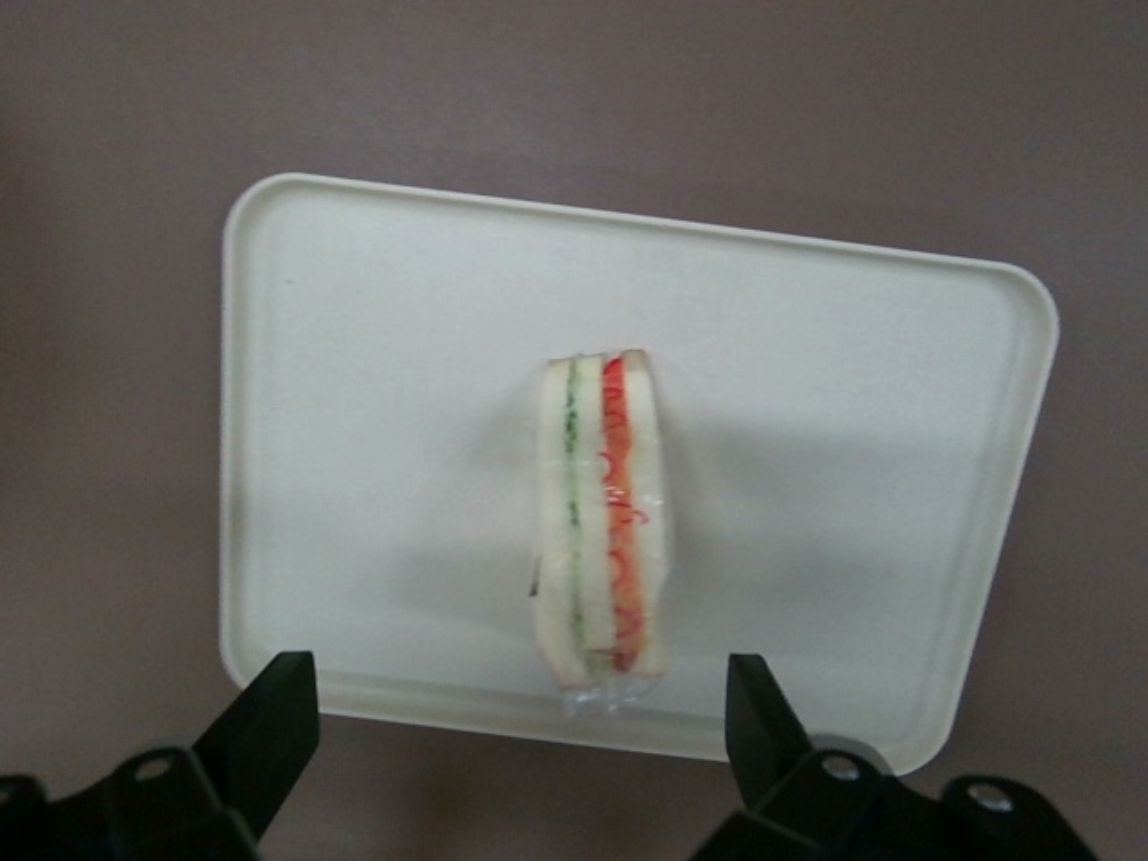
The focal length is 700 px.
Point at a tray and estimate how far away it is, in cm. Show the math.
Pixel: (357, 325)
Edges: (221, 433), (1002, 535)
Apparent span = √((1002 - 221)² + (535 - 433)²) = 788 px
Physical span ≈ 38.7 cm
Distance from the camera = focal length · physical span / apparent span = 700 · 38.7 / 788 = 34.4 cm
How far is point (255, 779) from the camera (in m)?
0.121
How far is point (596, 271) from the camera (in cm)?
32.1
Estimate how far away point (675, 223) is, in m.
0.309
